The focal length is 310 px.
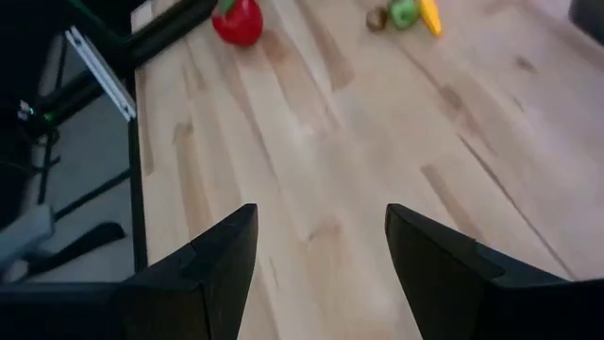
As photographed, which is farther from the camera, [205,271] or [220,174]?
[220,174]

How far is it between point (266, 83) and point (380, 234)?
0.798 ft

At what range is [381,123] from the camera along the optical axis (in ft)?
1.03

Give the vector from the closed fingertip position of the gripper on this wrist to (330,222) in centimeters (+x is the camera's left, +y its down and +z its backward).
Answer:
(-1.9, 3.3, -18.4)

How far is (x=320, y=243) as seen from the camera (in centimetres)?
28.9

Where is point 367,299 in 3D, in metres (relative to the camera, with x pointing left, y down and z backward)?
(-0.056, 0.109, -0.253)

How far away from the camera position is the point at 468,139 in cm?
27.2

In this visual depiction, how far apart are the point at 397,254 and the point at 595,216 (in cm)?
21.4

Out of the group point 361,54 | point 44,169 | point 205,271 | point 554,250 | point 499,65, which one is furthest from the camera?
point 44,169

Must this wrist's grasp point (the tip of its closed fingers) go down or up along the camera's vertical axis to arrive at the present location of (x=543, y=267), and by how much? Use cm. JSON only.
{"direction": "down", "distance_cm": 5.2}

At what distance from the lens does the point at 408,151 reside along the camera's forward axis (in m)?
0.29

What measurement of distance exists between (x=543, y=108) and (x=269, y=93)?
0.28m

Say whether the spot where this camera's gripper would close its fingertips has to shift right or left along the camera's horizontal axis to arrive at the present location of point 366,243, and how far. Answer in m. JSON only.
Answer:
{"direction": "right", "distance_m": 0.048}

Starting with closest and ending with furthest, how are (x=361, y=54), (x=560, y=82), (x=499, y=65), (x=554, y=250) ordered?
1. (x=554, y=250)
2. (x=560, y=82)
3. (x=499, y=65)
4. (x=361, y=54)

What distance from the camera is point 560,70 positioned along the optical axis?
0.863 feet

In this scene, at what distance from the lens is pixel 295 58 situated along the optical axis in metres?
0.40

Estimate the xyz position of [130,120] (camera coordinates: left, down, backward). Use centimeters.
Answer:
(27.5, -7.7, -49.5)

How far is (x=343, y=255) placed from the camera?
27.6cm

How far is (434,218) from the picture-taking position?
0.26 meters

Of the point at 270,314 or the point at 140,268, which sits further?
the point at 140,268

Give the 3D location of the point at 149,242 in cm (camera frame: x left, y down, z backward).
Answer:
(18.5, 9.1, -37.5)

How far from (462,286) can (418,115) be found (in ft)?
0.85

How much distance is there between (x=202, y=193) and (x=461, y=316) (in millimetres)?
341

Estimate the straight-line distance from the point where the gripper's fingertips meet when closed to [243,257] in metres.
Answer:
0.04

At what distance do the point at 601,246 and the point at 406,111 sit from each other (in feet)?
0.58

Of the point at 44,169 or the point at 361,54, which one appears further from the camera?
the point at 44,169

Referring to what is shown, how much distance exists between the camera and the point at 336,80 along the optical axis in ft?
1.17
